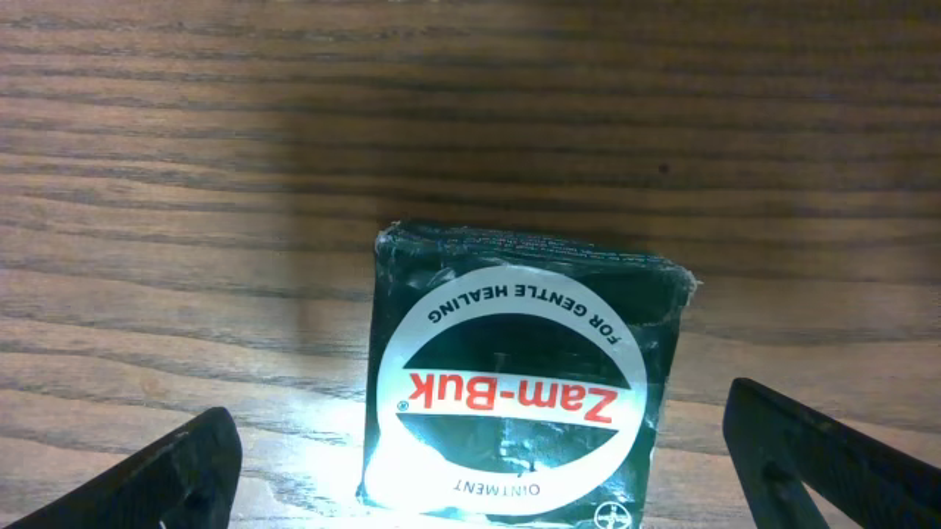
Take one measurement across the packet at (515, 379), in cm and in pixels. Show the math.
Physical span ~ 6.0 cm
Endpoints: (370, 361), (661, 398)
Span in pixels = sqrt((661 - 370)**2 + (398 - 361)**2) = 293 px
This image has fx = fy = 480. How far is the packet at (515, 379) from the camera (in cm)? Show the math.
Depth = focal length * physical span / span in pixels = 480 * 6.0 / 293 = 9.8 cm
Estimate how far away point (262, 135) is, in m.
0.112
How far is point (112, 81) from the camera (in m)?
0.110
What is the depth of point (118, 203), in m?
0.115
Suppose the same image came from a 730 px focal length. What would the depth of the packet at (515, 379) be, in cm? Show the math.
Depth = focal length * physical span / span in pixels = 730 * 6.0 / 293 = 14.9 cm
